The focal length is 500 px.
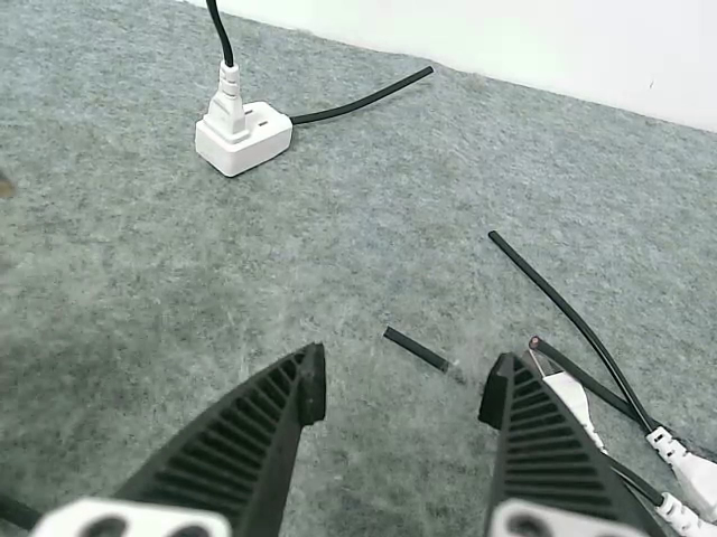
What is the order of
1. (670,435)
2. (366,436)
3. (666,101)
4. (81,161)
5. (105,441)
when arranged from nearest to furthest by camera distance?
(105,441)
(366,436)
(670,435)
(81,161)
(666,101)

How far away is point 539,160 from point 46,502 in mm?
331

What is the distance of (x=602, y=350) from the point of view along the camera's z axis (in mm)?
254

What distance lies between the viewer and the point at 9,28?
1.030 feet

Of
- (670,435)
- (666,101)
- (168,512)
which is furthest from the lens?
(666,101)

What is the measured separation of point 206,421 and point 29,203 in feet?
0.649

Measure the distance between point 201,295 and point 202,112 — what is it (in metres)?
0.136

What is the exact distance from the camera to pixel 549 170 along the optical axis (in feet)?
1.148

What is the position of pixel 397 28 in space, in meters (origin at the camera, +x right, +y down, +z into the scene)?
(0.022, -0.192, 0.404)

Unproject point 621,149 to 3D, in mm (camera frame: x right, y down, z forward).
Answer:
(194, -92, 390)

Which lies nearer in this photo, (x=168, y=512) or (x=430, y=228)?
(x=168, y=512)

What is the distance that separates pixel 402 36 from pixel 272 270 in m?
0.263

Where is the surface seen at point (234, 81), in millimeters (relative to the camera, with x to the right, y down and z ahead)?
(-66, -92, 249)

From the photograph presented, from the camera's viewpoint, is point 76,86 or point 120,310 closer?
point 120,310

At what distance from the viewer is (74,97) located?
28.7cm

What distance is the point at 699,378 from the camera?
0.856 ft

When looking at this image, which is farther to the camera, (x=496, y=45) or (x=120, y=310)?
(x=496, y=45)

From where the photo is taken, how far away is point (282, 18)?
393 millimetres

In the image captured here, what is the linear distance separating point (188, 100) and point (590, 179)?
0.892 feet

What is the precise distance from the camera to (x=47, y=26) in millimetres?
324

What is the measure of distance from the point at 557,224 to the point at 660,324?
81mm

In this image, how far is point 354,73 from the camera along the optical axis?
37.2 centimetres

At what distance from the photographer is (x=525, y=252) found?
291 mm
